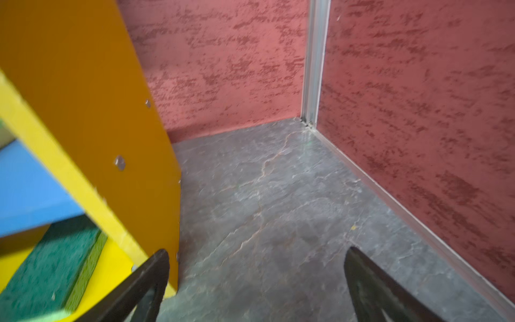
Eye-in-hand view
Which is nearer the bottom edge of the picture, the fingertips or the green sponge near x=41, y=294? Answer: The green sponge near x=41, y=294 is closer to the bottom edge than the fingertips.
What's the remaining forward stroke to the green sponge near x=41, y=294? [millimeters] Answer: 38 millimeters or so.
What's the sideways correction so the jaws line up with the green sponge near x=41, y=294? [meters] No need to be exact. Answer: Best guess: 0.20 meters left.
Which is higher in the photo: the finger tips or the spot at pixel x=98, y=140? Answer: The spot at pixel x=98, y=140 is higher in the photo.
